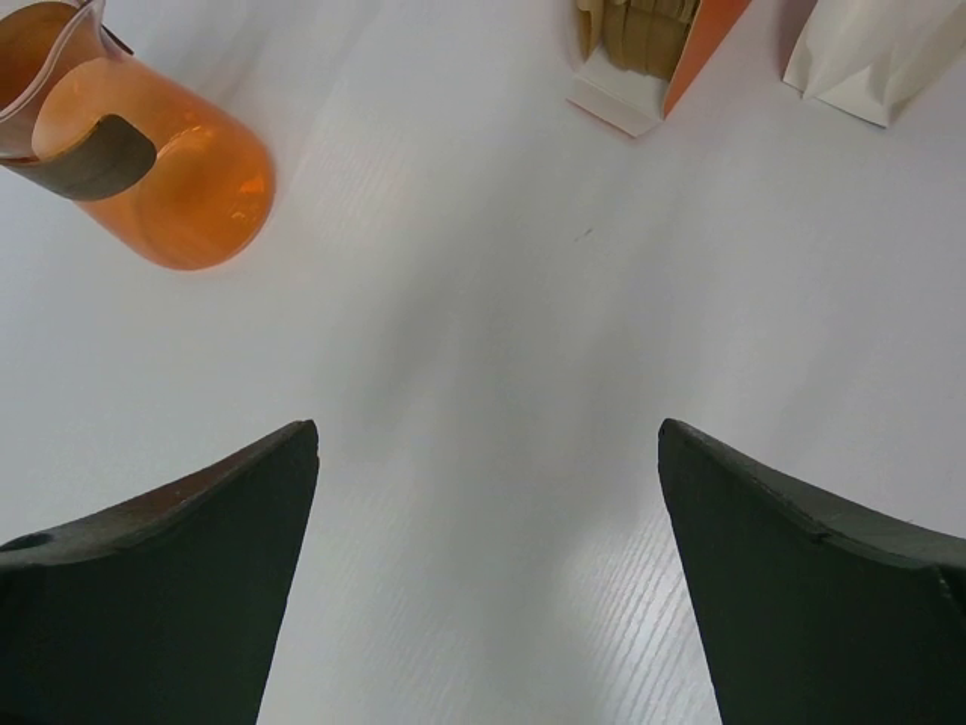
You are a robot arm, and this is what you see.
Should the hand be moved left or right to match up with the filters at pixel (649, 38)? right
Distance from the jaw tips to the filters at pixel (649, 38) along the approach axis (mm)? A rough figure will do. 210 mm
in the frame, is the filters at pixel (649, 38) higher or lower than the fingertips higher
